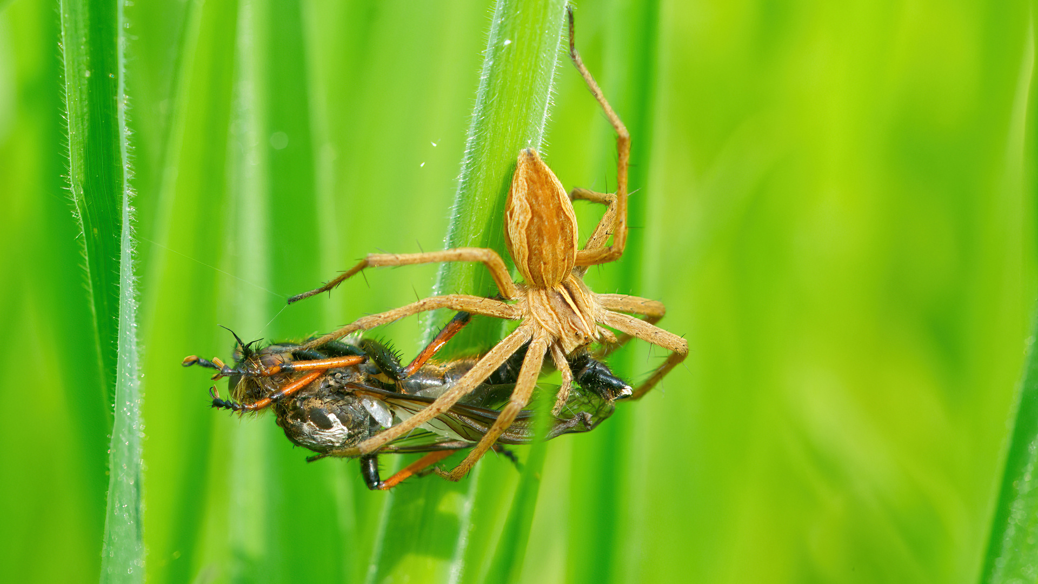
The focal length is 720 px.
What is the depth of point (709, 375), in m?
0.049
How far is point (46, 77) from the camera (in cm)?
3.9
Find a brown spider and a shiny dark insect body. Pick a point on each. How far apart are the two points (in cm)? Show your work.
Brown spider: at (538, 294), depth ≈ 4.3 cm
Shiny dark insect body: at (397, 398), depth ≈ 3.8 cm
Difference in the image plane ≈ 0.9 cm
Depth difference = 4.3 − 3.8 = 0.5 cm
Distance = √(difference in the image plane² + depth difference²) = √(0.9² + 0.5²) = 1.0 cm
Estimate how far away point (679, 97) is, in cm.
5.5
